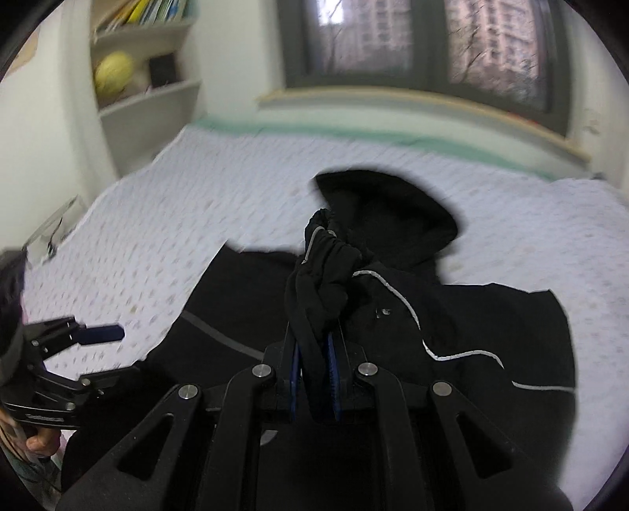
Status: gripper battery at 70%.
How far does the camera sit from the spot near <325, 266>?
13 cm
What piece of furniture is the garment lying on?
A bed
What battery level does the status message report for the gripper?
The gripper battery is at 70%.
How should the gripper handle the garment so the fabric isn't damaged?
Grip a fold firmly and lift slowly
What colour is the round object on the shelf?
The round object on the shelf is yellow.
